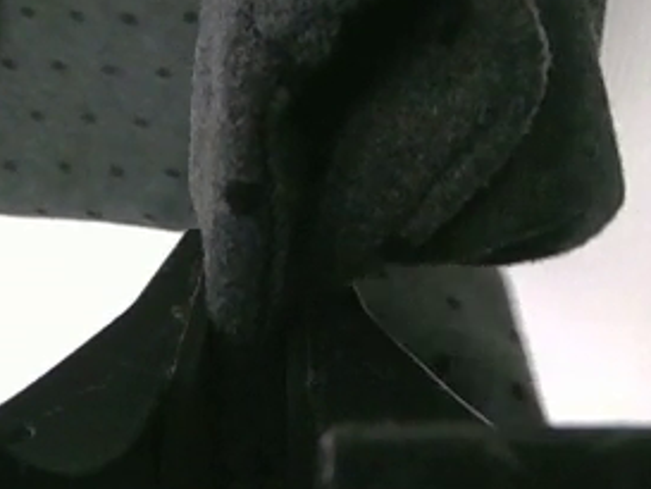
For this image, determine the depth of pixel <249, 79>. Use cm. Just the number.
10.0
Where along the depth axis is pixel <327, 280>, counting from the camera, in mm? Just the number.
116
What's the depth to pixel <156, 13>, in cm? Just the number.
28.0
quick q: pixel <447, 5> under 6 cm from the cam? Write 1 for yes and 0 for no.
0
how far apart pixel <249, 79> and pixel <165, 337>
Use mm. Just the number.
29
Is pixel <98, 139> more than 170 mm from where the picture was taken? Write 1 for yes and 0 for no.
1
